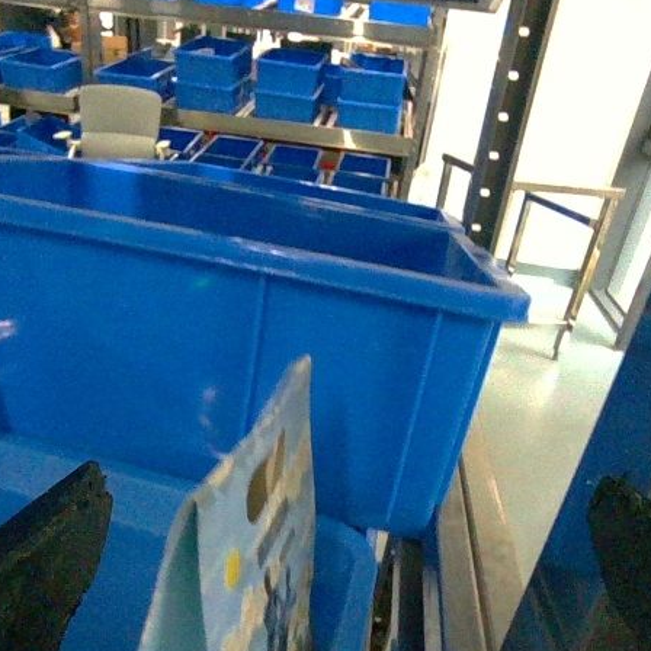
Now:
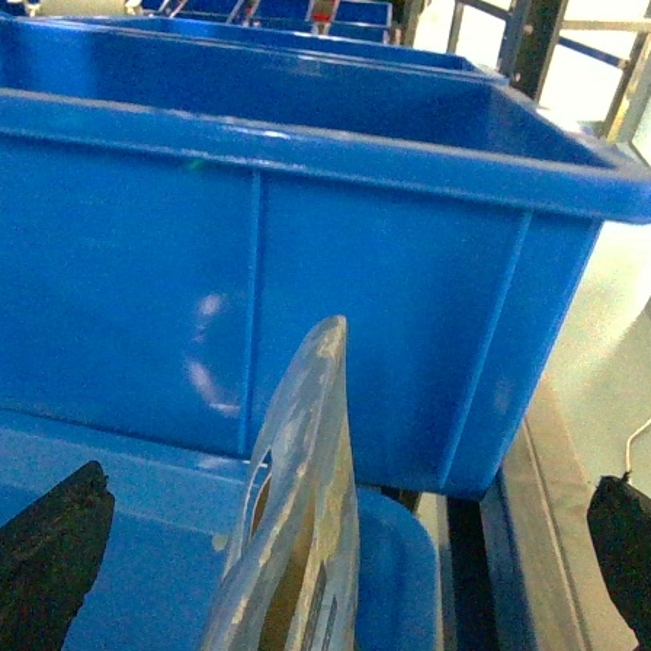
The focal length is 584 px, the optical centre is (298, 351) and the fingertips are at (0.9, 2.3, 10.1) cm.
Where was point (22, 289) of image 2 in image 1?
[83, 348]
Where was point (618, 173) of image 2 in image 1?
[500, 291]
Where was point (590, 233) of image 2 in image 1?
[487, 329]
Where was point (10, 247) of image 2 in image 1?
[76, 317]
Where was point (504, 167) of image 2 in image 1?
[427, 282]
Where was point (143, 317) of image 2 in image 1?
[171, 374]
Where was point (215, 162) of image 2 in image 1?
[232, 267]
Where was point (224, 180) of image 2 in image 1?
[238, 280]
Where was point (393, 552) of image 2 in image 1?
[345, 561]
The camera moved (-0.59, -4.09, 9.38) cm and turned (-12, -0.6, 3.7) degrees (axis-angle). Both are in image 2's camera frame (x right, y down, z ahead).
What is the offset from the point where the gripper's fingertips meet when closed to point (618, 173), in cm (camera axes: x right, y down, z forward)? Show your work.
Same point in image 1: (500, 291)
Lens distortion: small
Corrected for the turn = (500, 291) rotated by (12, 0.6, -3.7) degrees = (508, 148)
Shift in x = 508 − 618 = -110 px
Pixels from centre = 508 − 298 = 210 px
Depth = (focal length × move right − pixels from centre × move ahead) ÷ shift = (584 × (-0.59) − 210 × 9.38) ÷ (-110) = (-344.56 − 1969.8) ÷ (-110) = -2314.36 ÷ (-110) = 21.0 cm
Right of the camera = (x − centre x) × depth ÷ focal length = (618 − 298) × 21.0 ÷ 584 = 11.5 cm
Down from the camera = (y − centre y) × depth ÷ focal length = (173 − 351) × 21.0 ÷ 584 = -6.4 cm
From the fingertips = (right, down, depth) − fingertips = (11.5, -6.4, 21.0) − (0.9, 2.3, 10.1) = (10.6, -8.7, 10.9) cm
Would the fingertips close on that exact spot? no
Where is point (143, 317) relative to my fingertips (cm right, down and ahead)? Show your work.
Same point in image 1: (171, 374)
Lens distortion: small
Corrected for the turn = (171, 374) rotated by (12, 0.6, -3.7) degrees = (174, 259)
Shift in y = 259 − 317 = -58 px
Pixels from centre = 259 − 351 = -92 px
Depth = (focal length × move down − pixels from centre × move ahead) ÷ shift = (584 × (-4.09) − (-92) × 9.38) ÷ (-58) = (-2388.56 − (-862.96)) ÷ (-58) = -1525.6 ÷ (-58) = 26.3 cm
Right of the camera = (x − centre x) × depth ÷ focal length = (143 − 298) × 26.3 ÷ 584 = -7.0 cm
Down from the camera = (y − centre y) × depth ÷ focal length = (317 − 351) × 26.3 ÷ 584 = -1.5 cm
From the fingertips = (right, down, depth) − fingertips = (-7.0, -1.5, 26.3) − (0.9, 2.3, 10.1) = (-7.9, -3.8, 16.2) cm
Would the fingertips close on that exact spot? no
